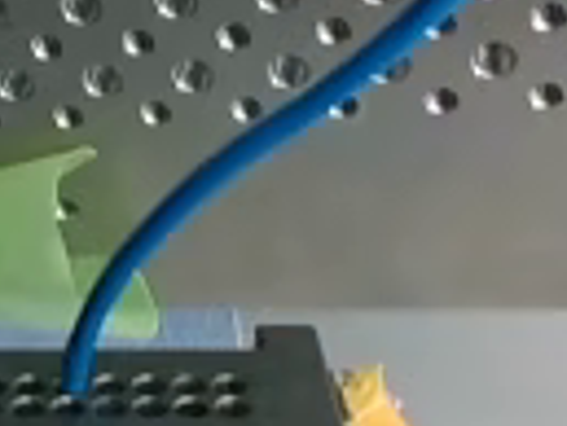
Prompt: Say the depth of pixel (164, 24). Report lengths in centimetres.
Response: 27.5 centimetres

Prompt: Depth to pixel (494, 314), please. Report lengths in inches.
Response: 13.4 inches

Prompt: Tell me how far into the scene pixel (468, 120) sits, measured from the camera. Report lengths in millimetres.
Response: 289 millimetres

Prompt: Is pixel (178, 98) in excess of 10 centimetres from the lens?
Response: yep

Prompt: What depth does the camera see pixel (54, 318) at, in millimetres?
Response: 346 millimetres

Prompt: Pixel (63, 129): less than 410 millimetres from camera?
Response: yep

